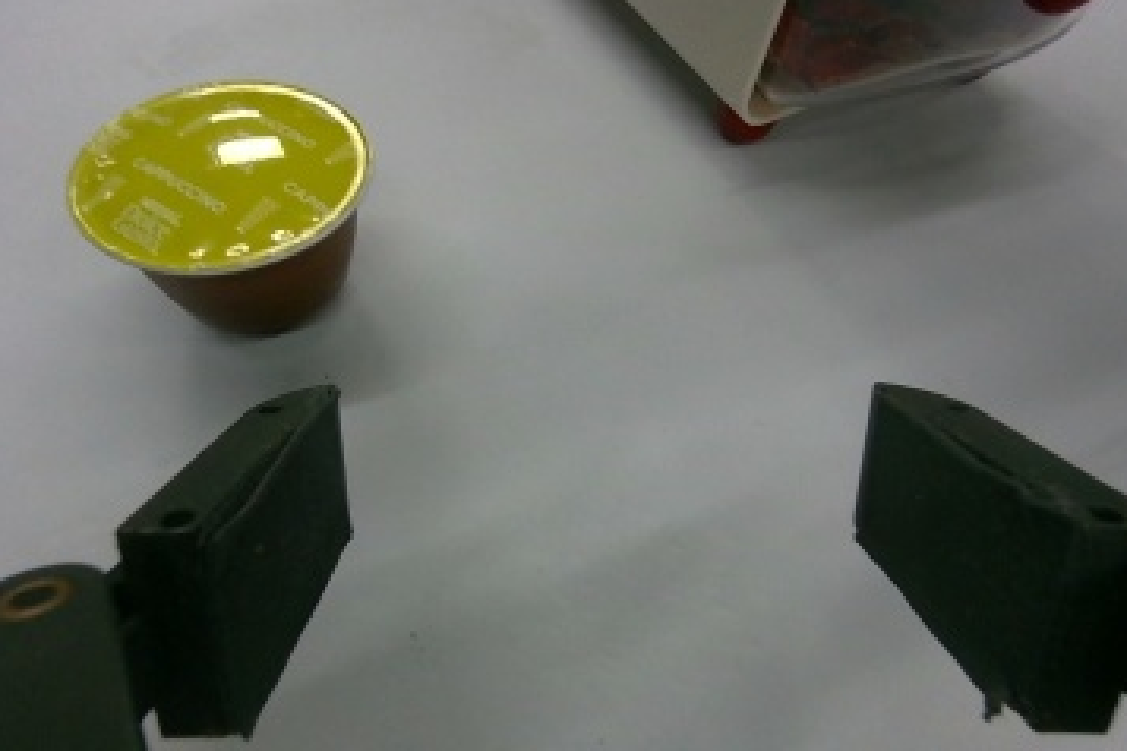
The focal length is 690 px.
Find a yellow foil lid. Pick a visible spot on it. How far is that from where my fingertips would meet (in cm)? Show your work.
Where the fingertips would meet: at (608, 418), depth ≈ 11.4 cm
Yellow foil lid: at (222, 175), depth ≈ 12.4 cm
Ahead = object depth - fingertip depth = 12.4 - 11.4 = 1.0 cm
Right of the fingertips ≈ -6.9 cm
Down from the fingertips ≈ -4.3 cm
Straight-line distance = √(ahead² + right² + down²) = √(1.0² + (-6.9)² + (-4.3)²) = 8.2 cm
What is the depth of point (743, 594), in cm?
12.7
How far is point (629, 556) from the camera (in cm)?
12.9
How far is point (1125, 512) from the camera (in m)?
0.062
